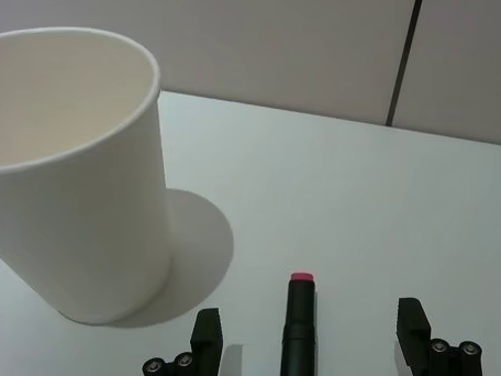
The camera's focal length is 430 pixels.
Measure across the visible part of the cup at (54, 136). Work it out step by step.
True size ≈ 13.7 cm
Opposite edges: (48, 29), (66, 315)
Size in pixels = sqrt((66 - 48)^2 + (315 - 29)^2) = 287 px
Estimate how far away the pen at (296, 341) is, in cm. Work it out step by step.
True size ≈ 1.5 cm
Opposite edges: (283, 341), (316, 342)
Size in pixels = sqrt((316 - 283)^2 + (342 - 341)^2) = 33 px
Distance from the camera = focal length * true size / size in pixels = 430 * 1.5 / 33 = 19.5 cm
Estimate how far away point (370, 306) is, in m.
0.238
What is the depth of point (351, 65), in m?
0.325
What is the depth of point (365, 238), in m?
0.269
